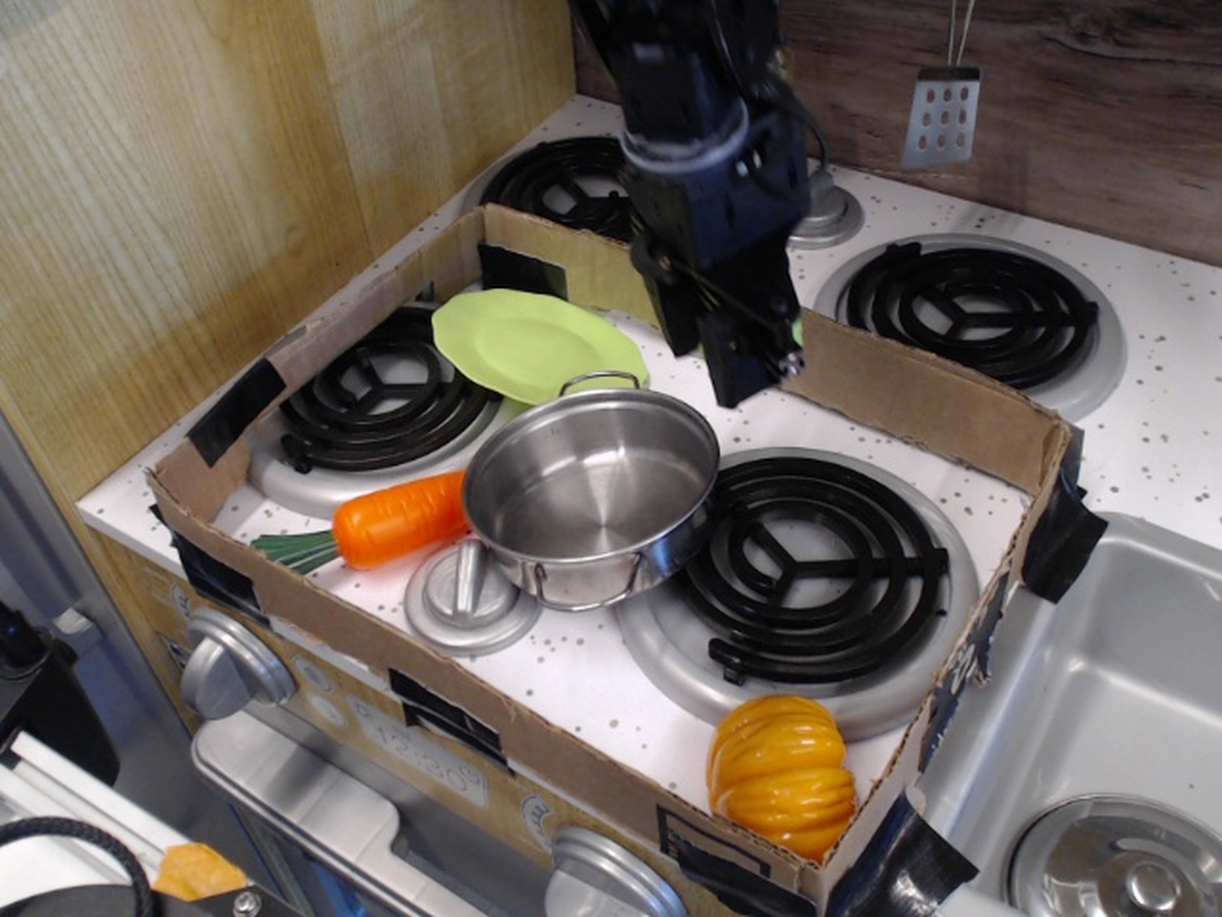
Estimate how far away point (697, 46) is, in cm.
32.0
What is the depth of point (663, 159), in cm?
34.6
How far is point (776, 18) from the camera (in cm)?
34.4
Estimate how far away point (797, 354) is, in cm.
37.5
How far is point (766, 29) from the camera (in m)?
0.34
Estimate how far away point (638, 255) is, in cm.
41.7
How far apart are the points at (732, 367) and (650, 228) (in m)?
0.06
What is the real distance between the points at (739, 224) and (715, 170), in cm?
2.6
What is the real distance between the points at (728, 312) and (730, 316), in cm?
0.2
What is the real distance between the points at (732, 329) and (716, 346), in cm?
1.1
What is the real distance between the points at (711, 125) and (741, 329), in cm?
7.2
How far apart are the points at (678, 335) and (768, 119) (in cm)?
10.8
